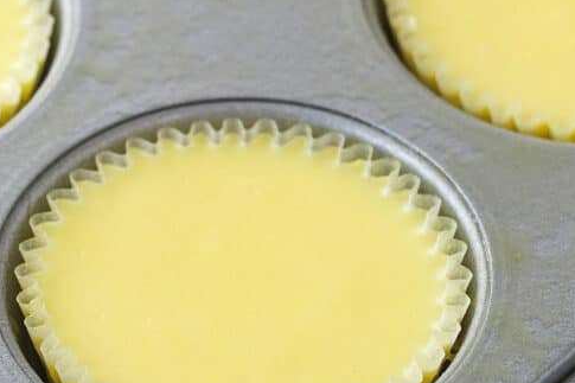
Estimate how far from the lens the pleated paper liner at (244, 287) is. No need to be exact. 497 mm
Distance, the surface at (10, 19) to the pleated paper liner at (244, 287)? No need to be exact. 70 mm
How far from the camera would you say the surface at (447, 215) is? No need to be exact. 507 mm
